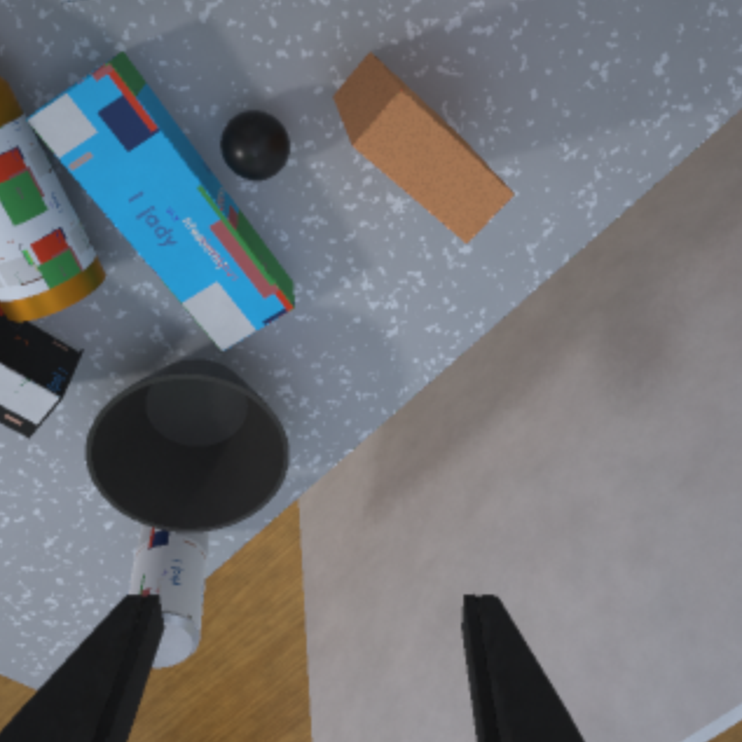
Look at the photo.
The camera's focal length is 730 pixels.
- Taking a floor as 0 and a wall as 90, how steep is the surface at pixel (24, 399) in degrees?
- 0°.
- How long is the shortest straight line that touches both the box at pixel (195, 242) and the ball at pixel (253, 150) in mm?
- 15 mm.
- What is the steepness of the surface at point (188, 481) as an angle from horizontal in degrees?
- 66°.
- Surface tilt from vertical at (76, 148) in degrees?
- 90°.
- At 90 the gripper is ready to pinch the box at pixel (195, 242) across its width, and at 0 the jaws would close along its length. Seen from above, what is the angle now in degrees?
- 60°.
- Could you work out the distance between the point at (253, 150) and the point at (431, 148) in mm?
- 122 mm.
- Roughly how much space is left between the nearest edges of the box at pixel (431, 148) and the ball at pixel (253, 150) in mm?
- 34 mm.
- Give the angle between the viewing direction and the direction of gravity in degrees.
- 33°.
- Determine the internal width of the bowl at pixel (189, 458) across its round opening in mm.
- 129 mm.
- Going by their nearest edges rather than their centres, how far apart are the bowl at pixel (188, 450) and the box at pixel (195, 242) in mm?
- 14 mm.
